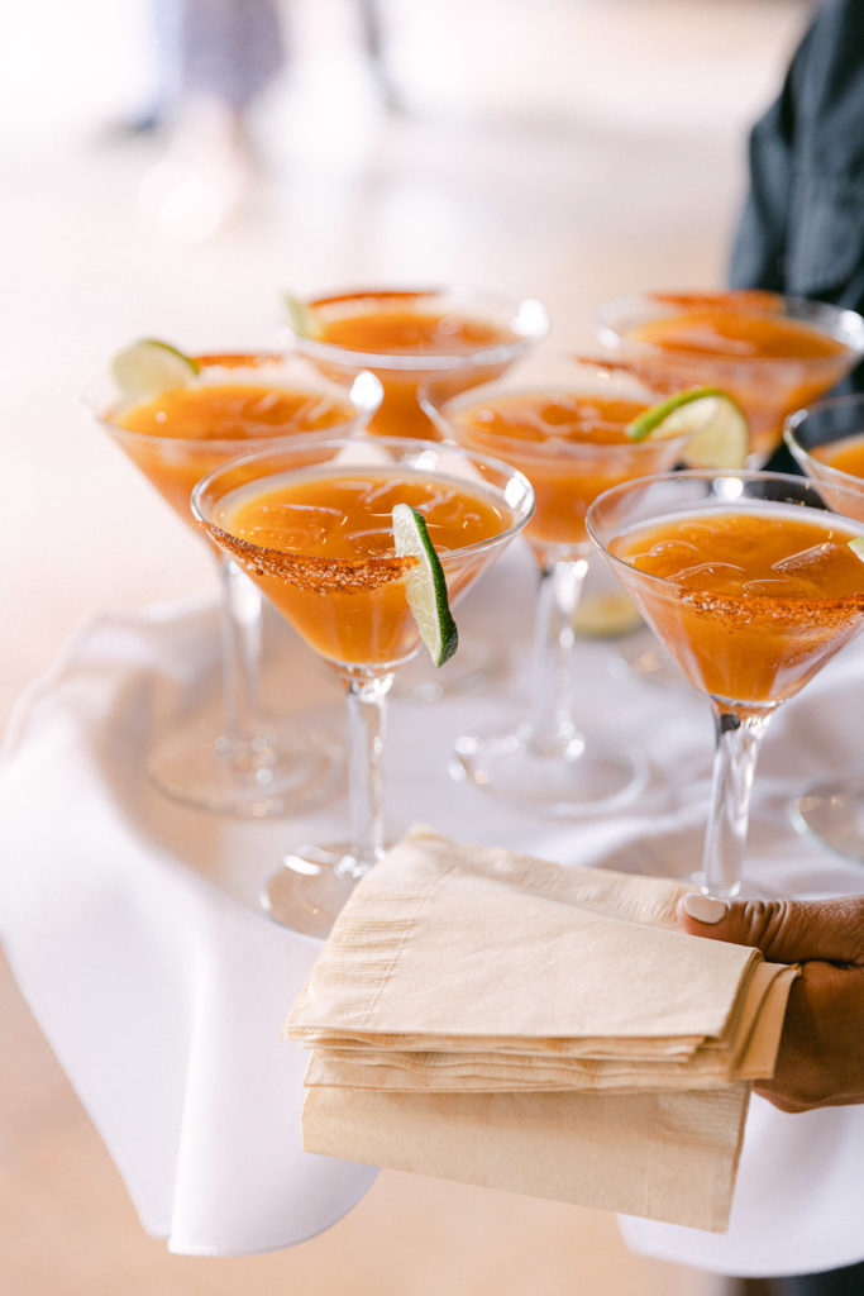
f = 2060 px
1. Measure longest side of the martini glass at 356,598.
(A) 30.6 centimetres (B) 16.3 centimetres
B
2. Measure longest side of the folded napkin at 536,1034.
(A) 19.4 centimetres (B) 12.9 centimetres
B
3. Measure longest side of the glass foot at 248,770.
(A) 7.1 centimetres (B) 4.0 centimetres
A
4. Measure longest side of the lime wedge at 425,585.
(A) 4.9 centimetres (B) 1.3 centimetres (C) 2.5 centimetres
A
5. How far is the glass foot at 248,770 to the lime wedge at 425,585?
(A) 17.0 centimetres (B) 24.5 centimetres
A
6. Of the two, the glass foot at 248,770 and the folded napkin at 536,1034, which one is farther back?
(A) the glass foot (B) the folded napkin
A
